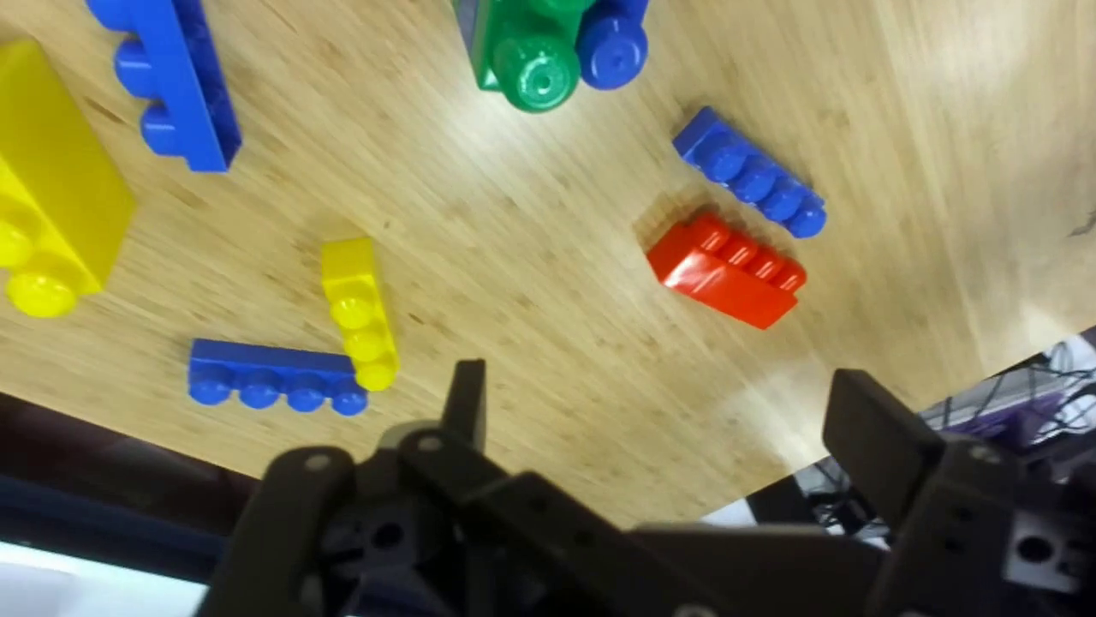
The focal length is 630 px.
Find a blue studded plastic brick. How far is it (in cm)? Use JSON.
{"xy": [165, 61], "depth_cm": 28.2}
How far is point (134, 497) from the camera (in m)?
0.67
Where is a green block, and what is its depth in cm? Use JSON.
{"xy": [519, 32], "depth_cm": 19.9}
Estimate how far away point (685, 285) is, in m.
0.46
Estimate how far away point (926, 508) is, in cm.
9.3
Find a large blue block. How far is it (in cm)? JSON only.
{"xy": [717, 151], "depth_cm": 38.4}
